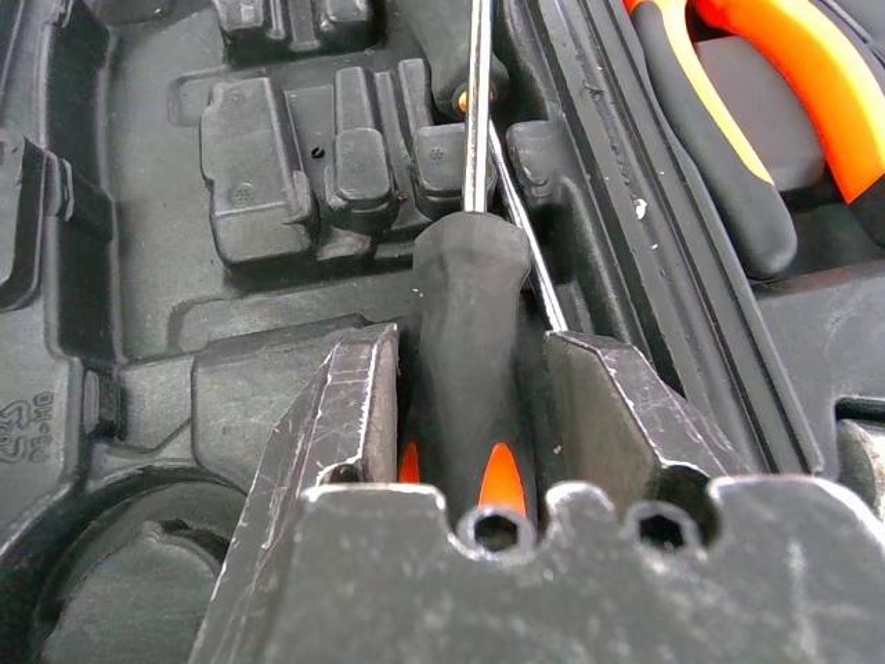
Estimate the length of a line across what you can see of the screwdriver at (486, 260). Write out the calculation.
Real size ≈ 2.0 cm
Edges: (414, 262), (529, 260)
Apparent size = √((529 - 414)² + (262 - 260)²) = 115 px
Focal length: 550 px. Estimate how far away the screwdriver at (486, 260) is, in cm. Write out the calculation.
Distance = focal length × real size / apparent size = 550 × 2.0 / 115 = 9.6 cm
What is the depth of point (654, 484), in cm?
6.1
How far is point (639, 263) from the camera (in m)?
0.108
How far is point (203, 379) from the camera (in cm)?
10.6
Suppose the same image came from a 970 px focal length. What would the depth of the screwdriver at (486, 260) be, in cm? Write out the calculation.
Distance = focal length × real size / apparent size = 970 × 2.0 / 115 = 16.9 cm
